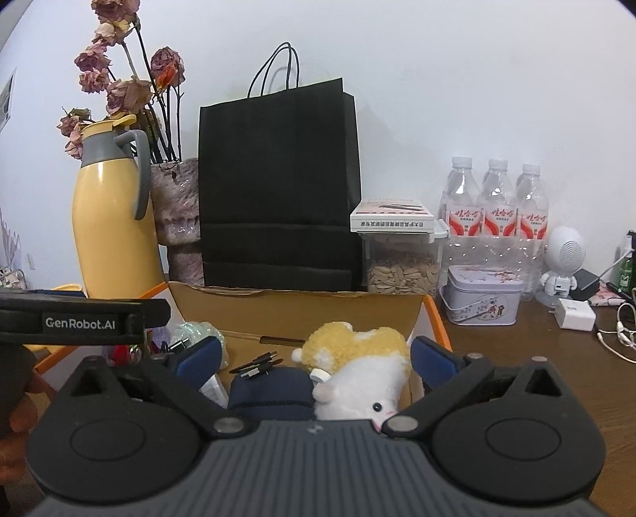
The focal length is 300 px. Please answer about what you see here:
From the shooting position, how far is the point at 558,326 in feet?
1.050

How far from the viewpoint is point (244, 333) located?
1.187 feet

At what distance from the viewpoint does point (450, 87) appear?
0.391 m

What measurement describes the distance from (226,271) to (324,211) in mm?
195

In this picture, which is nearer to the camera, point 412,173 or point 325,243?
point 325,243

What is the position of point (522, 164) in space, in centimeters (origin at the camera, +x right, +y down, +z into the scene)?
(33.4, -16.5, 37.6)

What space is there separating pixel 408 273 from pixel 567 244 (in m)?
0.282

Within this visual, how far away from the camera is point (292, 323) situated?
34.1cm

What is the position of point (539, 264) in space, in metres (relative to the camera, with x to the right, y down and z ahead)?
(0.367, -0.002, 0.390)

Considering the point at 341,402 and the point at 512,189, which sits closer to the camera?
the point at 341,402

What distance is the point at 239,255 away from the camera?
0.462 meters

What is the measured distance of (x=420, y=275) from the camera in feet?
1.249

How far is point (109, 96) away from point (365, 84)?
425 mm

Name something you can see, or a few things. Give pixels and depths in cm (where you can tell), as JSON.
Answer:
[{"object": "white charger", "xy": [576, 314]}, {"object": "dark blue pouch", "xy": [270, 392], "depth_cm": 21.8}, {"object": "seed jar", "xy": [402, 271], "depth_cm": 38.5}, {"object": "tin", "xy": [483, 294], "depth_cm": 34.6}]

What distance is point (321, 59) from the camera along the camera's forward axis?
17.04 inches

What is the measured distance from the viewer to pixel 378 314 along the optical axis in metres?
0.314

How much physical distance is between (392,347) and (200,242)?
1.276ft
